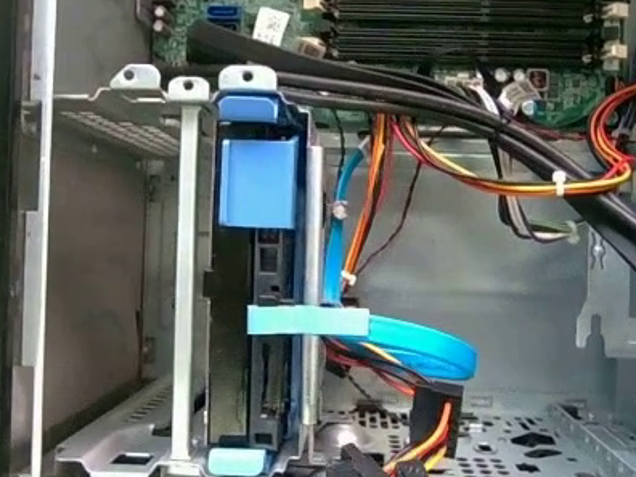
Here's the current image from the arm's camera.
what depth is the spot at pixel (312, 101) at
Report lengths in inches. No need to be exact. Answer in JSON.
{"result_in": 10}
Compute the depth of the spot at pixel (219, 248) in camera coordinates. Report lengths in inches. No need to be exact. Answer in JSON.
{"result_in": 8}
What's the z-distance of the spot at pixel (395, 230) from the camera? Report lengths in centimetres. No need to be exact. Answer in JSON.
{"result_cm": 34}
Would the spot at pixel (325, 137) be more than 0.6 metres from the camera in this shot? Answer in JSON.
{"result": false}
